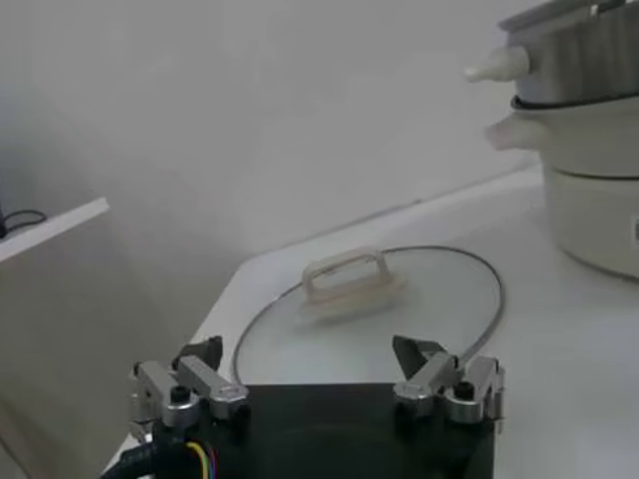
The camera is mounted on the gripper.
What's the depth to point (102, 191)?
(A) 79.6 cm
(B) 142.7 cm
(A) 79.6 cm

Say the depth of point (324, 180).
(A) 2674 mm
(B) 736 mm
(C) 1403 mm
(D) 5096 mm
(B) 736 mm

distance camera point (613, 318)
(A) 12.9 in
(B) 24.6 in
(A) 12.9 in

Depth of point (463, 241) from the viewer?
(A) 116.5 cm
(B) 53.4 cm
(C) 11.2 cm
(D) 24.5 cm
(B) 53.4 cm

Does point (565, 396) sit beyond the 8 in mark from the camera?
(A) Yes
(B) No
(A) Yes

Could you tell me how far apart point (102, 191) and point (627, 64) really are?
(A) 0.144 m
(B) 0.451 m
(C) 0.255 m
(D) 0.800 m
(D) 0.800 m

